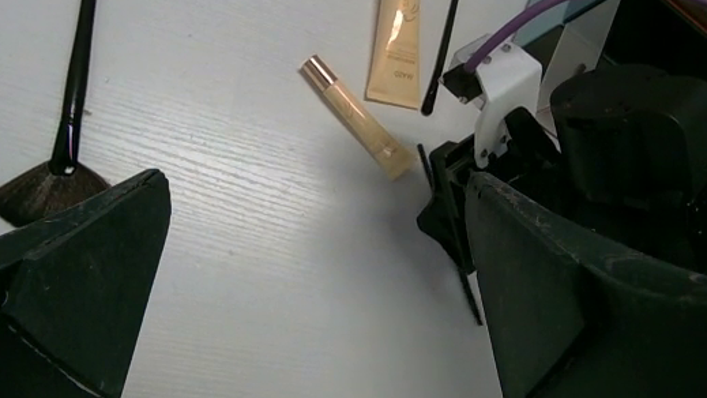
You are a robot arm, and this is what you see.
fingertips to the thin black brush at (61, 183) ... 284 millimeters
the beige tube at (394, 158) left/right of gripper ... right
TCP approach distance the beige tube at (394, 158) ... 186 millimeters
